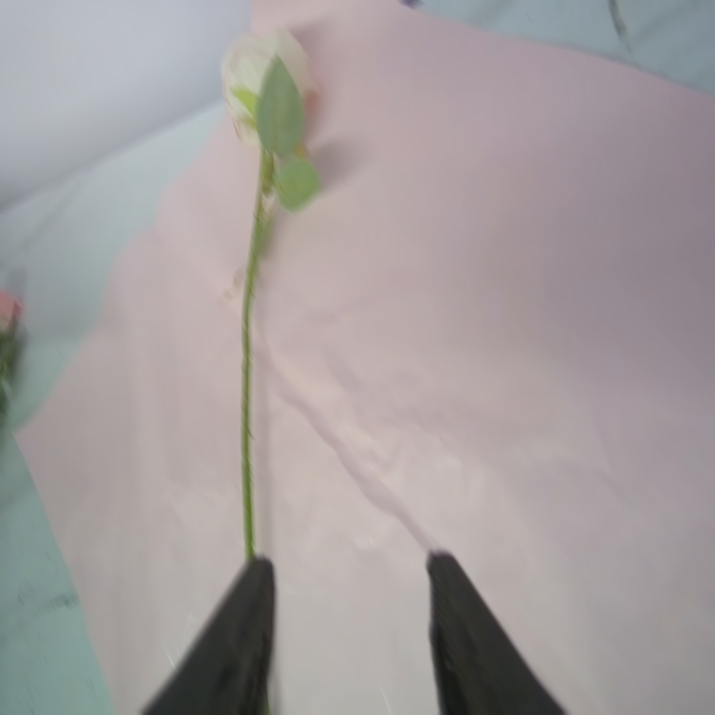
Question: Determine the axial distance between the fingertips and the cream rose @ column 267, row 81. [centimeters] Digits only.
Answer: 27

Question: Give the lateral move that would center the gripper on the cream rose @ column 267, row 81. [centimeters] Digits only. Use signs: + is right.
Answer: -5

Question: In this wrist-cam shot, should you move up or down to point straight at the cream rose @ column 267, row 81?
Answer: up

